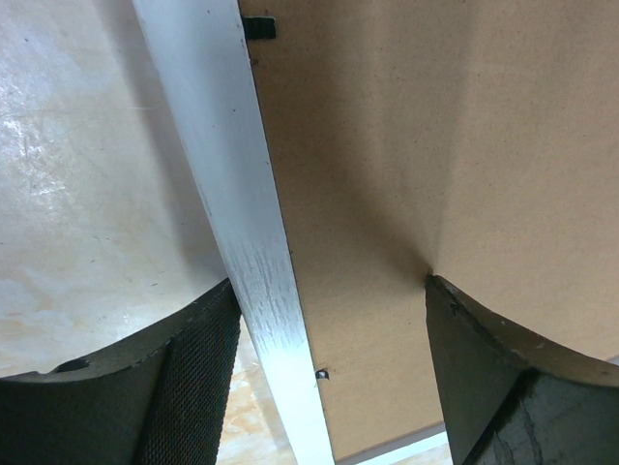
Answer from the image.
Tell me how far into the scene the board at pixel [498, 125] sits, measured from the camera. 4.7 in
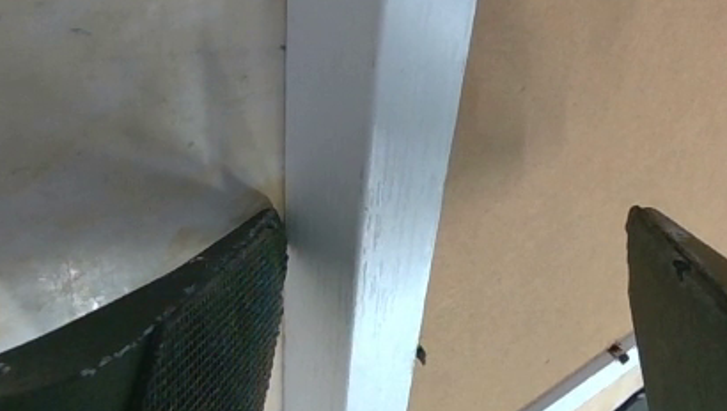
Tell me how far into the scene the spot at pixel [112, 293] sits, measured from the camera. 5.6 in
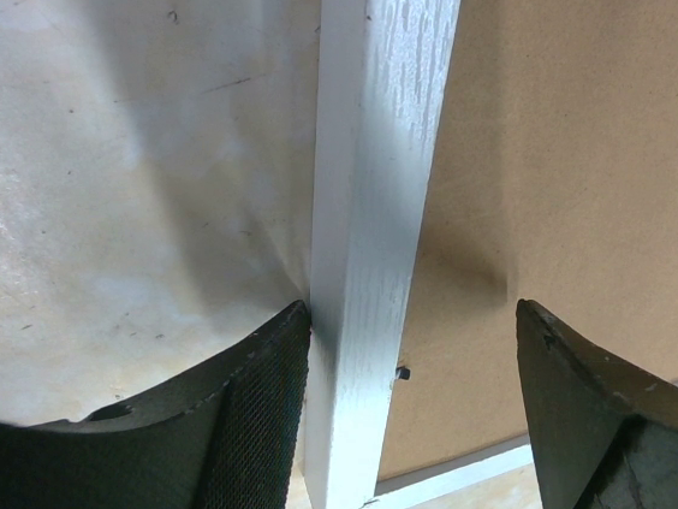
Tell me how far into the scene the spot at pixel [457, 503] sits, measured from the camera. 10.6 in
